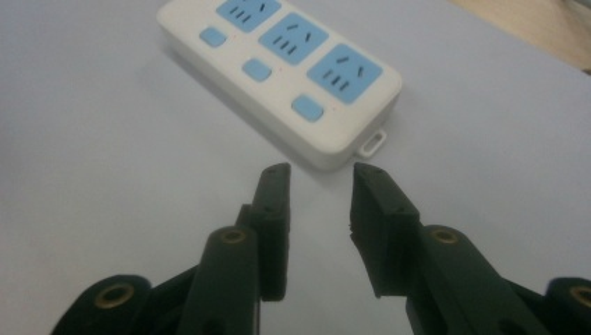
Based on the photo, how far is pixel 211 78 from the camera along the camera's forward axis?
212mm

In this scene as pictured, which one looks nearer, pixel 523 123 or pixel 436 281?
pixel 436 281

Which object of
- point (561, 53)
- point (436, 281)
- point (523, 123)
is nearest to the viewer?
point (436, 281)

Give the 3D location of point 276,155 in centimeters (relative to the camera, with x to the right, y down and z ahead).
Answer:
(-1.2, -0.7, 19.5)

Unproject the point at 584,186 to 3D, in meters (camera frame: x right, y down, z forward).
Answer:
(0.173, 0.011, 0.179)

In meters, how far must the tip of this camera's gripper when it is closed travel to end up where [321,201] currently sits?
0.072

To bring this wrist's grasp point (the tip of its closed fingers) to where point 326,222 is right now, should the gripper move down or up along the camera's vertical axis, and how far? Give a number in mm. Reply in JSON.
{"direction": "down", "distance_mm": 26}

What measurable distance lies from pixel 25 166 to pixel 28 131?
2.8cm

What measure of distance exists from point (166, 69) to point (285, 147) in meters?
0.113

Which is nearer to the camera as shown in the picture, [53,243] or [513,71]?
[53,243]

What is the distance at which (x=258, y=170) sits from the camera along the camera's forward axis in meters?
0.192

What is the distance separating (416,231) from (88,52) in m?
0.274

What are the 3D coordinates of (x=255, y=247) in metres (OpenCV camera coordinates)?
(-0.009, 0.018, 0.068)

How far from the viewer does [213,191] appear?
18.8 centimetres

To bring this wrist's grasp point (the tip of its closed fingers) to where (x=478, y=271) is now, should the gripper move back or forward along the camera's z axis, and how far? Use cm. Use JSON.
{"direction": "back", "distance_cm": 5.4}

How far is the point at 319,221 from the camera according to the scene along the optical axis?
17.9 centimetres

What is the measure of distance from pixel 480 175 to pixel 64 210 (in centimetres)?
25.9

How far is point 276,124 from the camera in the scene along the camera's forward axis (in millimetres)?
183

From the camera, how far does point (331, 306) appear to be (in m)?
0.161

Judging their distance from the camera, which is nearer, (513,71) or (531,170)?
(531,170)

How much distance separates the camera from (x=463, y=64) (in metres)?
0.216

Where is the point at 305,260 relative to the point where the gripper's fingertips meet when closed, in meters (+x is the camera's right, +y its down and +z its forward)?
(-0.003, 0.046, 0.058)

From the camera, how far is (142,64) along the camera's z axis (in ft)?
0.754

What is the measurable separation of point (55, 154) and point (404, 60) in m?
0.253

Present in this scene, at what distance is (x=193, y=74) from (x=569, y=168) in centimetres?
25.6

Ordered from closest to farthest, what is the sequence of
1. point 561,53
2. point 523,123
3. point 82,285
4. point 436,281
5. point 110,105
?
1. point 436,281
2. point 82,285
3. point 523,123
4. point 110,105
5. point 561,53

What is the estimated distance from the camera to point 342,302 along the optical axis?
162 millimetres
